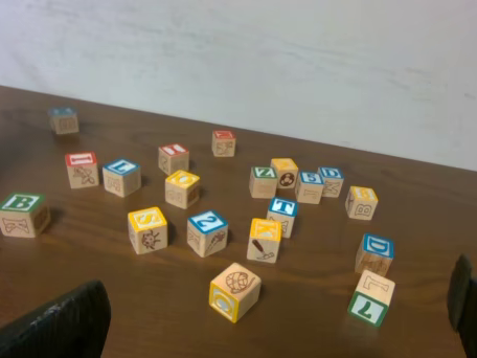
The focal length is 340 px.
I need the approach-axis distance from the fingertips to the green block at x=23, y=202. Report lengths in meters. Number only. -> 0.205
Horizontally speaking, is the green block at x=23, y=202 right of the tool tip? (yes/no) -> no
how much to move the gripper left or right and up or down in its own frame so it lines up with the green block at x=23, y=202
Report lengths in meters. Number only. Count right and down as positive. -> [-0.238, 0.072]
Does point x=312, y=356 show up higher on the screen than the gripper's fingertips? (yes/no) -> no
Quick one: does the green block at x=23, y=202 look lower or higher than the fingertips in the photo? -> higher
